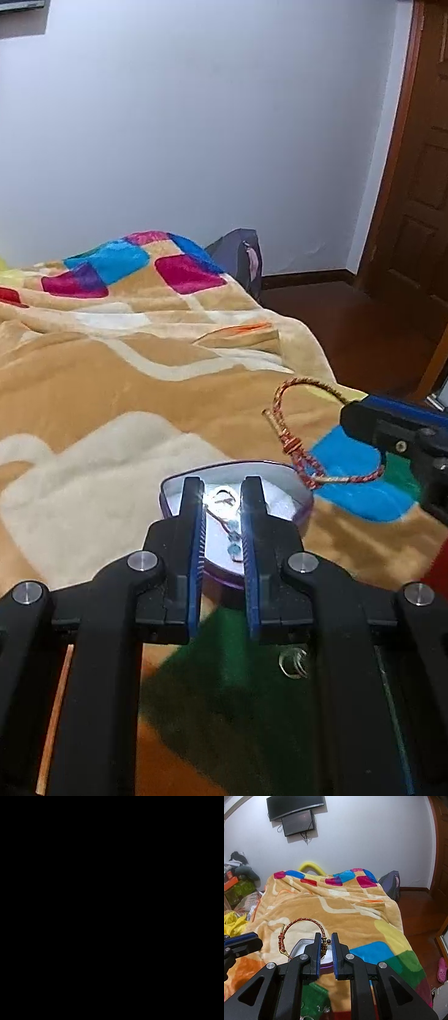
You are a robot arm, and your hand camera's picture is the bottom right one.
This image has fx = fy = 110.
[request] Depth estimate for the box at column 300, row 947, please.
(A) 12.4 centimetres
(B) 7.2 centimetres
(C) 4.2 centimetres
(D) 21.2 centimetres
[reply] D
[request] Is pixel column 310, row 820 nearer to the camera than pixel column 368, row 880, or the other way round?
(A) pixel column 368, row 880
(B) pixel column 310, row 820
[reply] A
[request] Which is farther away in this picture, pixel column 376, row 841 or pixel column 308, row 961?
(A) pixel column 308, row 961
(B) pixel column 376, row 841
[reply] B
[request] Tell me the distance from the viewpoint to pixel column 368, row 910.
(A) 8.4 centimetres
(B) 38.7 centimetres
(C) 18.1 centimetres
(D) 3.9 centimetres
[reply] B
[request] Could you estimate how far pixel column 342, row 970 is from the camera?
(A) 9.8 centimetres
(B) 6.8 centimetres
[reply] B
[request] what depth is pixel column 313, row 848 at
(A) 886.1 centimetres
(B) 231.5 centimetres
(C) 453.0 centimetres
(D) 118.4 centimetres
[reply] D
